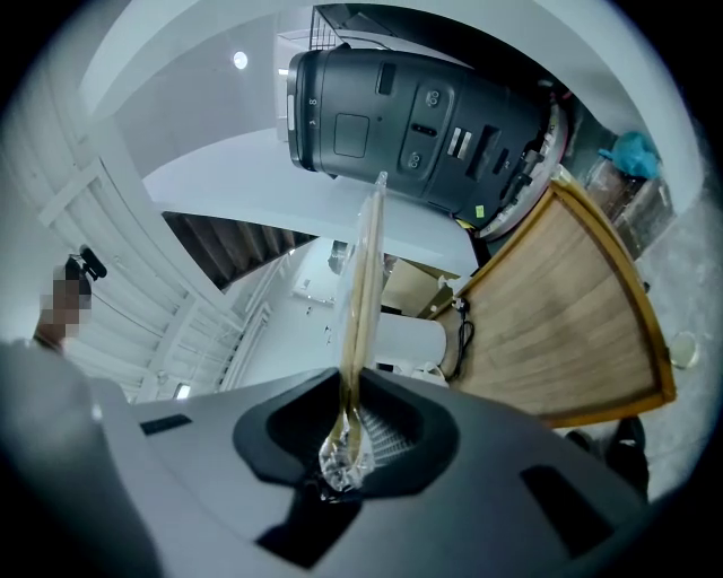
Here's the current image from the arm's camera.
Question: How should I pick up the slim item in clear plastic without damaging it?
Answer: Grip it gently around the middle so the thin sticks don't snap and the wrapper doesn't tear.

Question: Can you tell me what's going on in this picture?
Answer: A fisheye view from a gripper shows thin wooden utensils in a clear wrapper, with a big black case-like object and a wooden surface in a white-walled indoor space behind.

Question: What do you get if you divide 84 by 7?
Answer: It's 12.

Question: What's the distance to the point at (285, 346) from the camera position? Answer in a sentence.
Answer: From the viewpoint of this photo, the point at (285, 346) is 325.8cm away.

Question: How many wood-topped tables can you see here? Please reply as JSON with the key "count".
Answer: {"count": 1}

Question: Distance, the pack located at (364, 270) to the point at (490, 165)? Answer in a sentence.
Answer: As the crow flies, the pack located at (364, 270) to the point at (490, 165) is 72.3cm.

